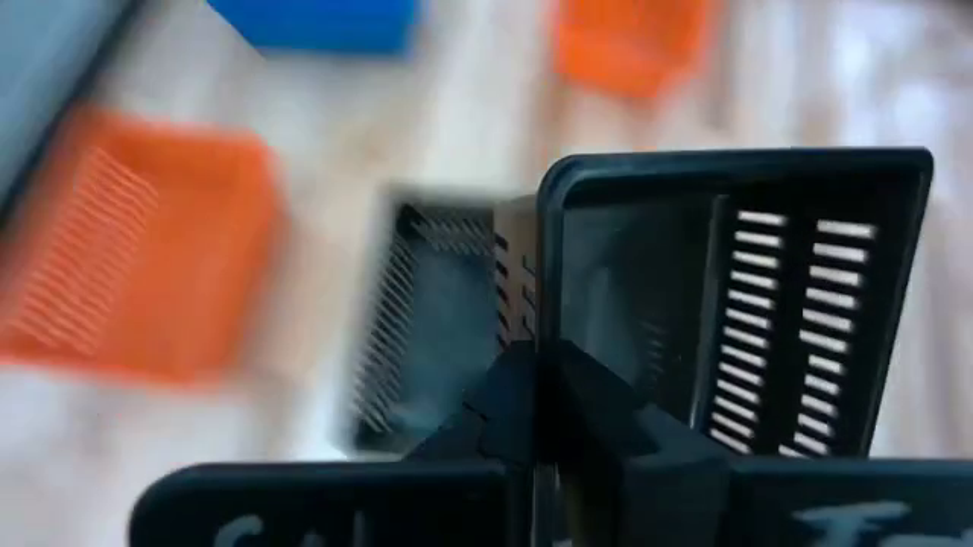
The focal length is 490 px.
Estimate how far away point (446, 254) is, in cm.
34.0
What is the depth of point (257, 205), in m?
0.309
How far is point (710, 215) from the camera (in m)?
0.161
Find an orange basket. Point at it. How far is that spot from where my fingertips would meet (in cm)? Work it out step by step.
Where the fingertips would meet: pixel (536, 364), depth: about 11.0 cm
Orange basket: pixel (146, 221), depth: about 33.6 cm
Ahead = object depth - fingertip depth = 33.6 - 11.0 = 22.6 cm
Right of the fingertips: about -24.8 cm
Down from the fingertips: about -5.9 cm
Distance = sqrt(ahead^2 + right^2 + down^2) = sqrt(22.6^2 + (-24.8)^2 + (-5.9)^2) = 34.1 cm
